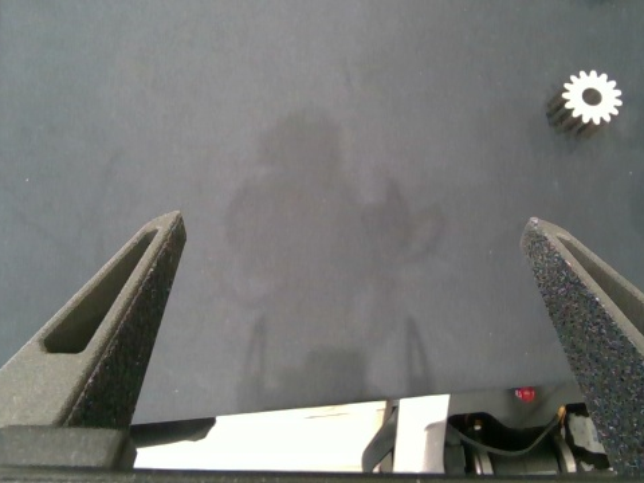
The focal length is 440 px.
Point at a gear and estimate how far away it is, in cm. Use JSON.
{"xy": [581, 108], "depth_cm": 31.5}
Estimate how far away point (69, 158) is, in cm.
34.3
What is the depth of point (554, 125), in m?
0.34
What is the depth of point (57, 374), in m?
0.07
